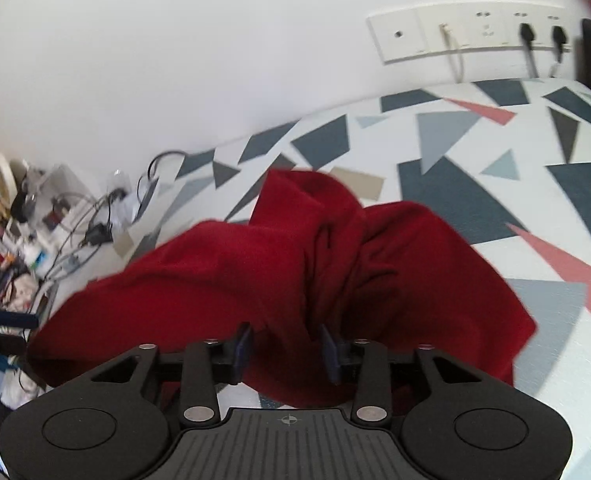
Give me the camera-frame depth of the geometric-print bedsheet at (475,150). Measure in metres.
Around 0.305 metres

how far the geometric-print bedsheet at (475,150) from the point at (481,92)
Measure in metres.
Around 0.189 metres

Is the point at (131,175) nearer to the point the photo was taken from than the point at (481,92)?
No

